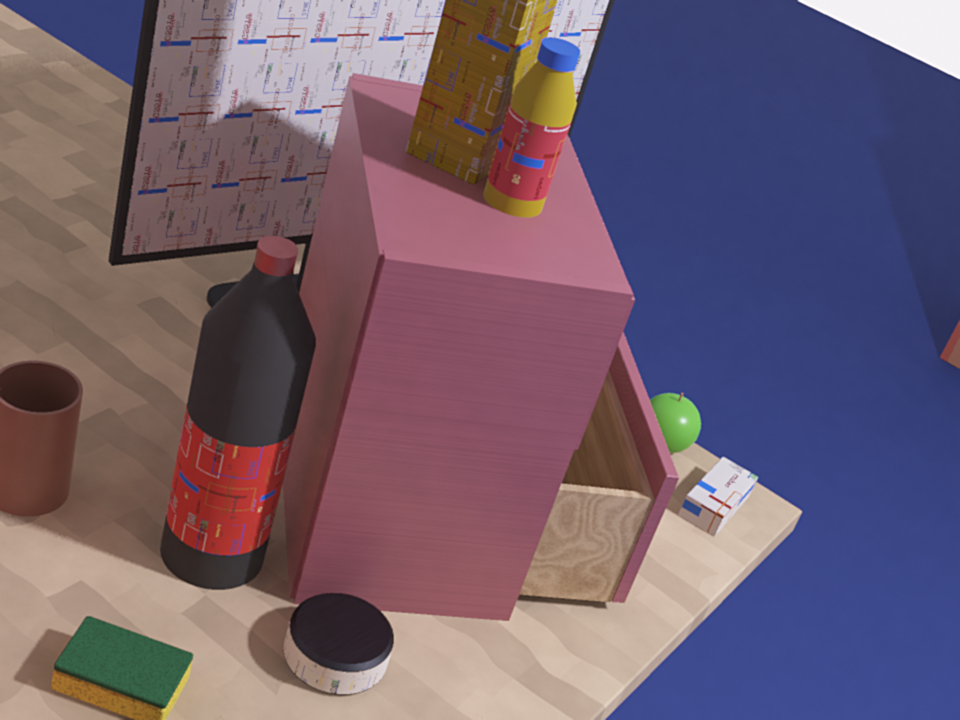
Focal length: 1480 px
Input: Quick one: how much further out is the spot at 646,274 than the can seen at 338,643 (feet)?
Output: 7.8 feet
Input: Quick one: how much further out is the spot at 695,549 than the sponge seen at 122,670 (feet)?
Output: 1.1 feet
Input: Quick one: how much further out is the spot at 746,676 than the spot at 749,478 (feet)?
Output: 3.2 feet
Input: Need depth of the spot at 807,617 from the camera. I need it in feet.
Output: 8.7 feet
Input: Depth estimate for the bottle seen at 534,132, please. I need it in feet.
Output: 3.6 feet
